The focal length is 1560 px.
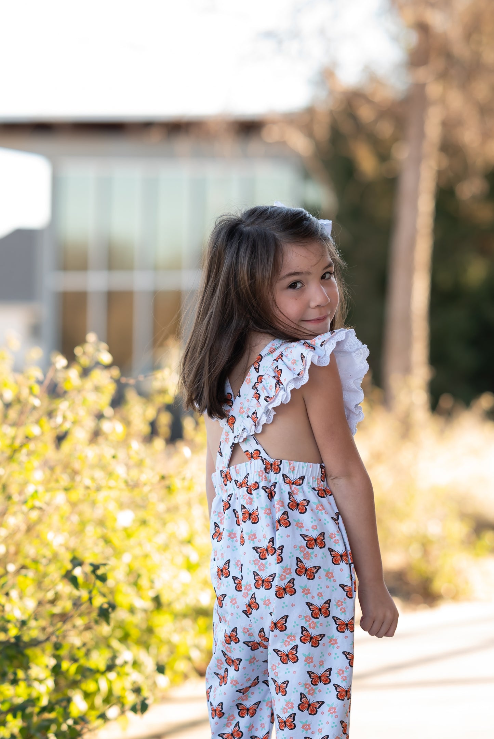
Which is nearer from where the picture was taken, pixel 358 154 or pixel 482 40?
pixel 482 40

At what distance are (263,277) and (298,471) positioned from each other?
467 millimetres

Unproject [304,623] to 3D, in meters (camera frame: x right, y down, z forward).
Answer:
(0.12, 0.54, 3.31)

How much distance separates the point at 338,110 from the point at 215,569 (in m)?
13.8

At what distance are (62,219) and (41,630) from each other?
32.6 m

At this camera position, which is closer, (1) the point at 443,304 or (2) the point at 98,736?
(2) the point at 98,736

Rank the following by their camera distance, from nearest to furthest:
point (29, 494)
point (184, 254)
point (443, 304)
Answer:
point (29, 494) → point (443, 304) → point (184, 254)

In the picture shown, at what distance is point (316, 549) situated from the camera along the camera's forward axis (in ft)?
10.9

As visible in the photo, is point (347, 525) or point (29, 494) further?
point (29, 494)

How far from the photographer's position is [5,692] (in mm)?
4637

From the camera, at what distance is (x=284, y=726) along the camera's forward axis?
333cm

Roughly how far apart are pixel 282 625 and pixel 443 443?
11419 millimetres

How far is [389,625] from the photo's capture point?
341 centimetres

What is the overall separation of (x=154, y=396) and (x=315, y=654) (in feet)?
9.32

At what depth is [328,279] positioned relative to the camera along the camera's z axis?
144 inches

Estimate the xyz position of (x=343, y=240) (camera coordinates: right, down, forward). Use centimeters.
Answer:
(192, -257, 3105)

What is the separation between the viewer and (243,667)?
11.7ft

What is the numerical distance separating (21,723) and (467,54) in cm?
1159

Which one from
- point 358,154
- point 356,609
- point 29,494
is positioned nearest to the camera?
point 29,494

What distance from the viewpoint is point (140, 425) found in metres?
6.56

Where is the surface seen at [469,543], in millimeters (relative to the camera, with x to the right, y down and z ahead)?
(1676, 1313, 11719)

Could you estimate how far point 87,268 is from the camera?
37187 mm

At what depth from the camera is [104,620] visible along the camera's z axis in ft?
16.0
